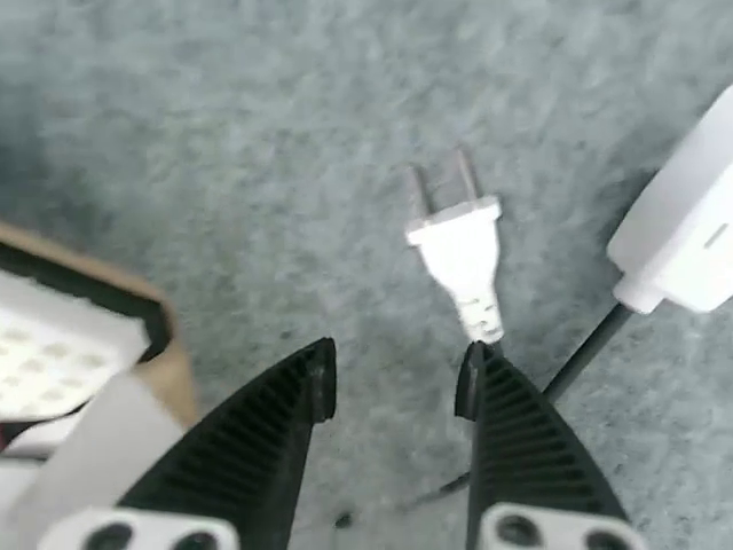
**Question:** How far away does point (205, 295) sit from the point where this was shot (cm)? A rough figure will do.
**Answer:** The camera is 15 centimeters from point (205, 295).

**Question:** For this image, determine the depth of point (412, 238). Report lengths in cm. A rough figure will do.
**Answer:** About 14 centimeters from the camera.

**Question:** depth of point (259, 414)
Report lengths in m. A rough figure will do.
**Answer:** I'd estimate 0.10 meters.

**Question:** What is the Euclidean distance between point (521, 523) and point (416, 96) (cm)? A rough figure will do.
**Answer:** My estimate is 10 centimeters.

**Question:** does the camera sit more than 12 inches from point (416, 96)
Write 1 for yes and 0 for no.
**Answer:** 0

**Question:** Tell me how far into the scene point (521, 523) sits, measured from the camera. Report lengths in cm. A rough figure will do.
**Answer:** Roughly 7 centimeters.

